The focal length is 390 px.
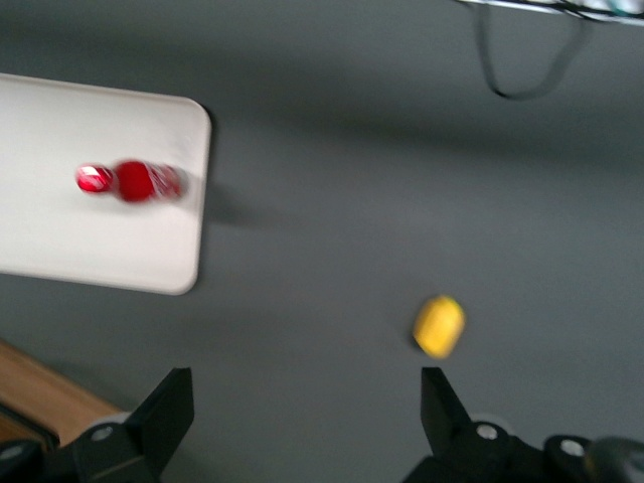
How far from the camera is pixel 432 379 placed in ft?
0.405

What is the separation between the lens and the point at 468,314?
0.563 metres

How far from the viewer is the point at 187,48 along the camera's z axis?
51.3cm

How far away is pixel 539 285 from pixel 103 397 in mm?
659

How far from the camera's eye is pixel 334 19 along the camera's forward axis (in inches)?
20.24

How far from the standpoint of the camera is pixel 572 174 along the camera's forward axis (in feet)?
1.789

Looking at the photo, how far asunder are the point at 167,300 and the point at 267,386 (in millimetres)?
191

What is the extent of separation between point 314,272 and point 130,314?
27.0 cm

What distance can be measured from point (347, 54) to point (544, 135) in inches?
11.66

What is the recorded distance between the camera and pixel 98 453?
0.089 metres

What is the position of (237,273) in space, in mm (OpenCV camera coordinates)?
(-125, 44, 548)

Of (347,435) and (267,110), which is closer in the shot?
(267,110)

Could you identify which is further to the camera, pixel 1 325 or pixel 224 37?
pixel 1 325

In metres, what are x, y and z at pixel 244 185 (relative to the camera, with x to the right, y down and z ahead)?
(-0.114, -0.078, 0.535)

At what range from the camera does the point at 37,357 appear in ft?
1.815

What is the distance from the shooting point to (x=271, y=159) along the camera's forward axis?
53.3 centimetres

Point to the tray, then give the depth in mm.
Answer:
(92, 242), 537 mm

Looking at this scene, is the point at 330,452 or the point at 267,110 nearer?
the point at 267,110
